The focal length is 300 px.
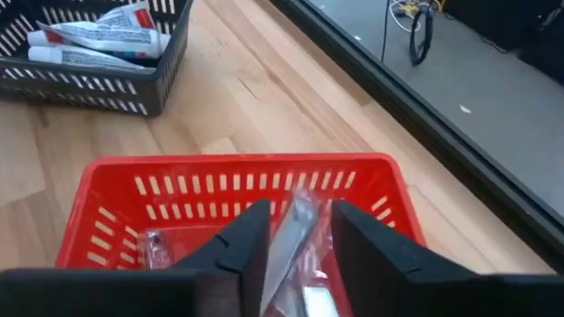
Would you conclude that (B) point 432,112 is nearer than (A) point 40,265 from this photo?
No

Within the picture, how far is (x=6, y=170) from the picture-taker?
19.1 cm

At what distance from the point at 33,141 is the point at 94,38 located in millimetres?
89

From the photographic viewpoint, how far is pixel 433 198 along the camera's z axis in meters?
0.22

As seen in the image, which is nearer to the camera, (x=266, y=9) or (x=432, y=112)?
(x=432, y=112)

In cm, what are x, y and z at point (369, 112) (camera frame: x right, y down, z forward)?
(7.4, -3.9, 25.6)

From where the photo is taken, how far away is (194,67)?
26.3 centimetres

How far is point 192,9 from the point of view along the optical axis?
0.31m

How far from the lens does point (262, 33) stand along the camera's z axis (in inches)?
11.84

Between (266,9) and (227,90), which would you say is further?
(266,9)

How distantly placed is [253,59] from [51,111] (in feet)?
0.54

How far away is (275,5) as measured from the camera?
331mm

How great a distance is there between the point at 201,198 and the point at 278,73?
0.490 feet

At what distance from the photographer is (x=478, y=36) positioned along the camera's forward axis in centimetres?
191.3

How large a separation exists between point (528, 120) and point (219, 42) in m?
1.80

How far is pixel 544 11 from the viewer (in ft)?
5.70

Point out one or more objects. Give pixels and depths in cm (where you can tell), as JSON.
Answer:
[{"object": "clear-wrapped toiletry", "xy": [295, 225]}, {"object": "black basket", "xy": [77, 85], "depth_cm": 19.0}, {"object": "red basket", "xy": [235, 170], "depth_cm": 15.2}]

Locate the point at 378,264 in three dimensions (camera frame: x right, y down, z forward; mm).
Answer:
(22, 24, 69)
